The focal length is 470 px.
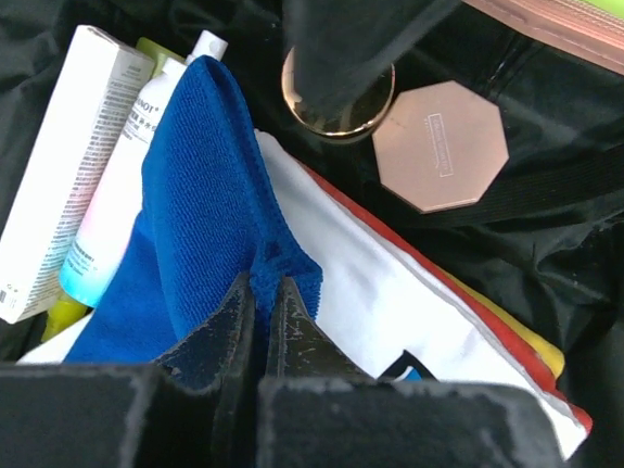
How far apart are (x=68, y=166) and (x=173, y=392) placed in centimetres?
23.2

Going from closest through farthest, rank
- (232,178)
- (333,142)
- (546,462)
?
(546,462)
(232,178)
(333,142)

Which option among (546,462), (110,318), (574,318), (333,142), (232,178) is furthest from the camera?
(574,318)

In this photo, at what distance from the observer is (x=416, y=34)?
0.311 feet

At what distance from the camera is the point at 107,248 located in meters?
0.242

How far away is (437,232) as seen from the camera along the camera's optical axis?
11.36 inches

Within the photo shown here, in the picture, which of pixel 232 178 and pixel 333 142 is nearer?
pixel 232 178

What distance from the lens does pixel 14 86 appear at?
0.222m

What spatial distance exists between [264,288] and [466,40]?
0.189 metres

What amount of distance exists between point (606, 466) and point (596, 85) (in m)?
0.202

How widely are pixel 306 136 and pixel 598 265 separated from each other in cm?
18.3

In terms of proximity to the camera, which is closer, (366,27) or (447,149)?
(366,27)

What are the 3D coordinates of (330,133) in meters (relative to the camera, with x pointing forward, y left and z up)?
(0.231, -0.009, 0.050)

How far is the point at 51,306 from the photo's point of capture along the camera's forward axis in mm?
275

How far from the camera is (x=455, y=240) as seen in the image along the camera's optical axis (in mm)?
287

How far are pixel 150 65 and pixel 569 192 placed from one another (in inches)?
9.02

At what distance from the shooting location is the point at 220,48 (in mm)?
235

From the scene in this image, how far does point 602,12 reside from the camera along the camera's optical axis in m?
0.190

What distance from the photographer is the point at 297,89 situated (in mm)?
103

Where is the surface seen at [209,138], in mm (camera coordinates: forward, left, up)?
(180, 40, 37)

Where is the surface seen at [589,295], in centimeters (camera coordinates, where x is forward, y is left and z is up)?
(27.1, -15.7, -3.5)

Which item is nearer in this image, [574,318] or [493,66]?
[493,66]

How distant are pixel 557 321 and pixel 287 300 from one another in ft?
0.746
